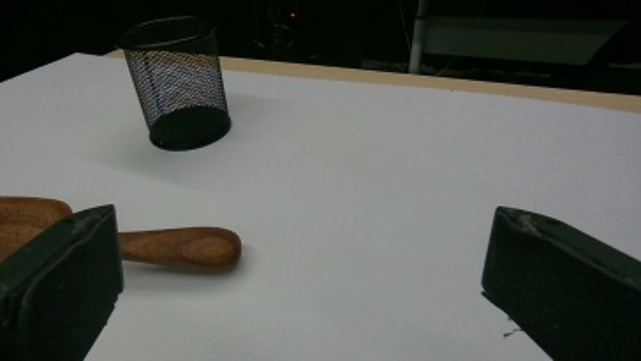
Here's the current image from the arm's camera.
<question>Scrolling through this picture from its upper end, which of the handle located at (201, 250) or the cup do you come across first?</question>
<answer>the cup</answer>
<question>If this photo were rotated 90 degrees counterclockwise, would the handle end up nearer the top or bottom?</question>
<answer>bottom</answer>
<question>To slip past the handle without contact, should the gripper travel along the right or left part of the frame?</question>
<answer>right</answer>
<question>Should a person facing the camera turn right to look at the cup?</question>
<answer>yes</answer>
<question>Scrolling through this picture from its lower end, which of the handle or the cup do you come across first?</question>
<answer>the handle</answer>
